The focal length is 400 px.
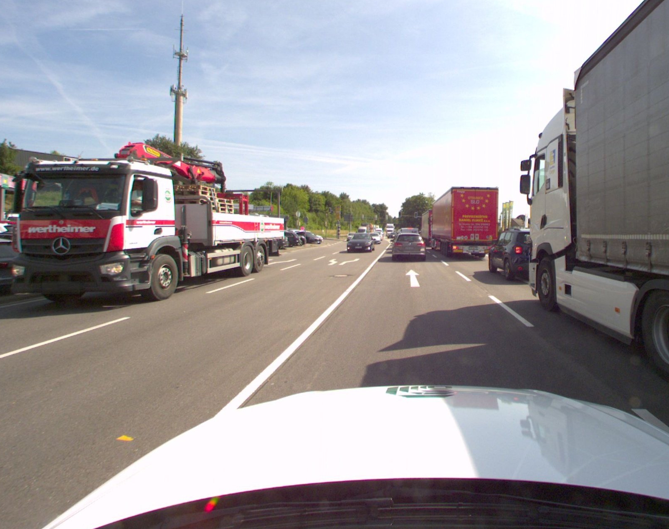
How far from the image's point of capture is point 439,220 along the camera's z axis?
2828cm

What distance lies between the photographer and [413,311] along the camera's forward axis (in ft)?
24.9

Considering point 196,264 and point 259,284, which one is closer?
point 196,264

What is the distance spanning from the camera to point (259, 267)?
16.3m

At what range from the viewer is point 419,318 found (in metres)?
7.03

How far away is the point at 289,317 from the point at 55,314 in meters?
4.80

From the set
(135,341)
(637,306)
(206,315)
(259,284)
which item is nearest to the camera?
(637,306)

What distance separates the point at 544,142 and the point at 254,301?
23.0ft

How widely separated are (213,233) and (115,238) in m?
3.57

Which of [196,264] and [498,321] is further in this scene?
[196,264]

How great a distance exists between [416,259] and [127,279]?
14274mm

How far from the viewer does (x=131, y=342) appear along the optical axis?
6.50 metres

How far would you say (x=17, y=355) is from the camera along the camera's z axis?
6229mm

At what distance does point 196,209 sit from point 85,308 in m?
4.46

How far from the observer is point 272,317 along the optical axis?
7812mm

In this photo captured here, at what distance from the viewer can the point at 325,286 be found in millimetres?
11690

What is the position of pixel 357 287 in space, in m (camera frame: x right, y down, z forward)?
(0.68, 0.60, 11.18)

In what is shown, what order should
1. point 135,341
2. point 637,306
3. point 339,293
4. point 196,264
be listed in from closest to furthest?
point 637,306
point 135,341
point 339,293
point 196,264

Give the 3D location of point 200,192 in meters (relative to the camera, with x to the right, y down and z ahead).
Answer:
(-4.03, -2.27, 13.53)

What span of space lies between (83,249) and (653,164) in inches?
425

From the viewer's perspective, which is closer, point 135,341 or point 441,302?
point 135,341

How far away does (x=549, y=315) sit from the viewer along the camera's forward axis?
22.1 ft

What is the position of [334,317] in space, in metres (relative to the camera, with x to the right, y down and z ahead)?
(0.06, 0.92, 7.48)
